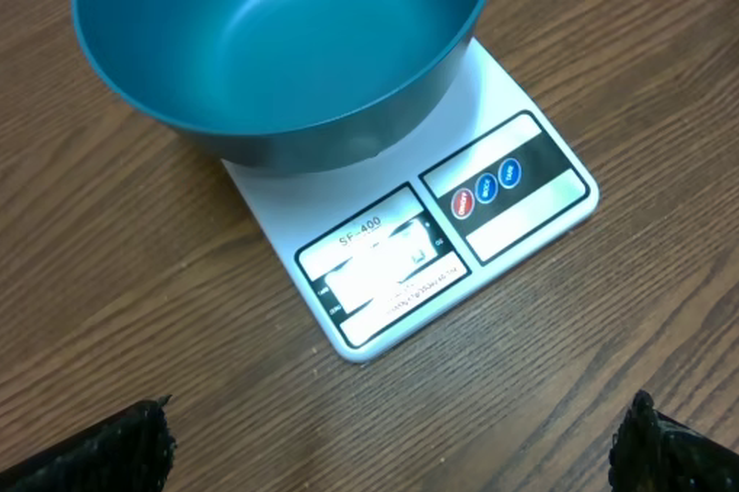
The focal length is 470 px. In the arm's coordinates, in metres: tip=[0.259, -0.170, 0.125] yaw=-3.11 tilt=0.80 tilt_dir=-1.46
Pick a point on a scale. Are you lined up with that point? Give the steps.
Scale: at (397, 230)
Spot straight below the gripper: (422, 429)
Offset right in the image ~ -0.010 m
Offset up in the image ~ 0.091 m
Image right, in the arm's axes = (cos(yaw), sin(yaw)) = (cos(-3.11), sin(-3.11)) = (-1.000, -0.032)
Image up, in the arm's axes = (-sin(yaw), cos(yaw)) = (0.032, -1.000)
Move = offset right * image right + offset up * image up = -0.010 * (-1.000, -0.032) + 0.091 * (0.032, -1.000) = (0.013, -0.091) m
Goal = tip + move = (0.259, -0.170) + (0.013, -0.091) = (0.272, -0.261) m
Distance to move = sqrt(0.013**2 + (-0.091)**2) = 0.092 m
Lined up (within 0.02 m)? 0.092 >= 0.02, so no
